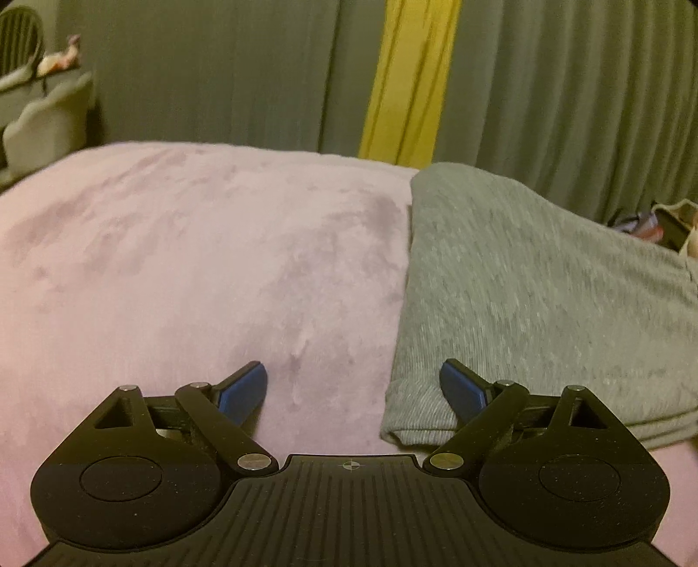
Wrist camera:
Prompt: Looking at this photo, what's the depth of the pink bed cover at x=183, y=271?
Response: About 0.210 meters.

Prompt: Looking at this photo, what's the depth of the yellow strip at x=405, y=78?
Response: About 0.900 meters.

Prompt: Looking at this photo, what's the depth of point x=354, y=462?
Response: About 0.063 meters.

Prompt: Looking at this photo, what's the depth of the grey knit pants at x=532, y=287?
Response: About 0.181 meters.

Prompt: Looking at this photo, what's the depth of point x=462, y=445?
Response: About 0.067 meters.

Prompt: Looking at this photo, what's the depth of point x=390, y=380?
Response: About 0.156 meters.

